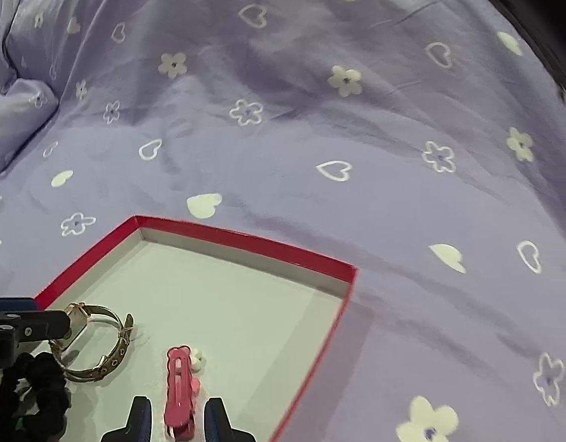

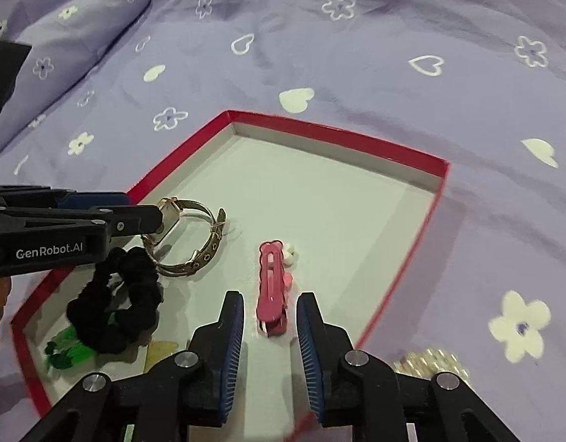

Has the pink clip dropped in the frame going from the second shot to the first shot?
Yes
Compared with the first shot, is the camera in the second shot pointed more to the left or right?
Left
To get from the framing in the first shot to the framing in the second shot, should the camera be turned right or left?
Left
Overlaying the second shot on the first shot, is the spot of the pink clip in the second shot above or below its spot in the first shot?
Above
